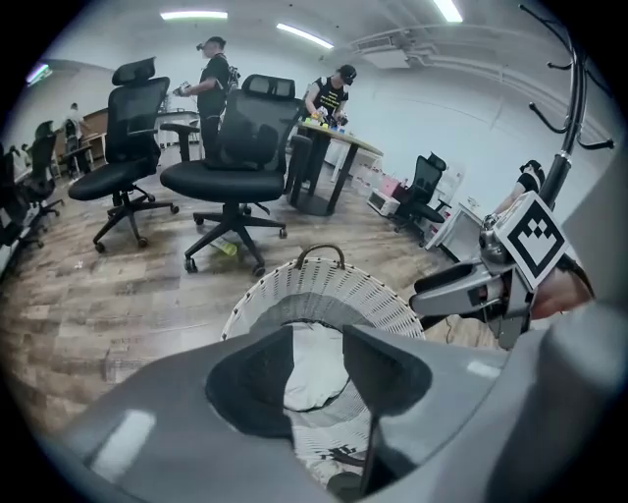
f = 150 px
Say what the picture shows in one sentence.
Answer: A fisheye view from a gripper shows a pale woven basket with white cloth-like material inside, on a wood-look floor in a room with black office chairs and several people standing at tables.
Estimate the camera's range to point column 326, row 139. Answer in metres. Number only.
Answer: 1.31
Let me know the depth of point column 221, row 205. Answer in metres. Number only.
Answer: 1.09
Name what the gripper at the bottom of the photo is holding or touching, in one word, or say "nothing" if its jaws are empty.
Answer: Nothing
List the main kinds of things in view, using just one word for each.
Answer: Chairs, basket, people, table, lights, floor, gripper, marker, rack
